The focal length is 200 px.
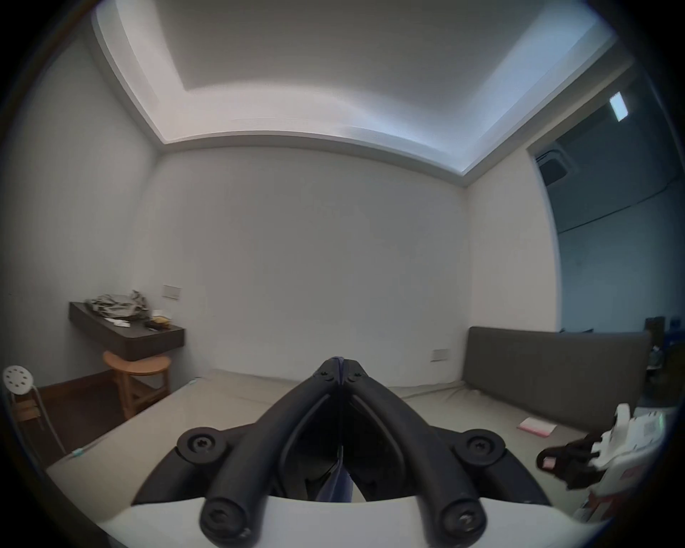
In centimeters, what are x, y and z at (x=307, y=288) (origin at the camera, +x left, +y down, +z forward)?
(24.4, 9.0, 138.4)

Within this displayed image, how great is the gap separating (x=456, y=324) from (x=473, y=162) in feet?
4.877

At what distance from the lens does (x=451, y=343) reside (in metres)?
1.486

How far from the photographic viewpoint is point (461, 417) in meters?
0.841

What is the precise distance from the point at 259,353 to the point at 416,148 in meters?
2.184

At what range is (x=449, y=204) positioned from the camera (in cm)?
166.9

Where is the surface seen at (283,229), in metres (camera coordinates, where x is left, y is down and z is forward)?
(0.437, -0.335, 1.418)

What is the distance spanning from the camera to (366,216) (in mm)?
1526

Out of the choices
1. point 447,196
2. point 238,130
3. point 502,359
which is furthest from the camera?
point 447,196

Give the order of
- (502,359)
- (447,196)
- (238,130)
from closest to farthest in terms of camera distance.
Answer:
(502,359)
(238,130)
(447,196)

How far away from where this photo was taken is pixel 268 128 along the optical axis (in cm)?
140.7

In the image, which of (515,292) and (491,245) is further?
(491,245)

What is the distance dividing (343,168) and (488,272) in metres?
1.495

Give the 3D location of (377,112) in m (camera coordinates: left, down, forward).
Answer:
(-0.318, -1.509, 1.480)

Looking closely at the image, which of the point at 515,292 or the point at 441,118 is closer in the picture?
the point at 515,292

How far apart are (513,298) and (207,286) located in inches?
87.61

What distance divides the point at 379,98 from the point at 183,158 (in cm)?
195.1

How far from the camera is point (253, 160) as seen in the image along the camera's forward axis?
4.800 ft

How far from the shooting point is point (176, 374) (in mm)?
1125

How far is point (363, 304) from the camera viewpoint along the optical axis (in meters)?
1.425

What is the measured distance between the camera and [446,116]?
4.443 feet

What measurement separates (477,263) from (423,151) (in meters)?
1.166

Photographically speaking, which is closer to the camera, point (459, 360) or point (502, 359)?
point (502, 359)
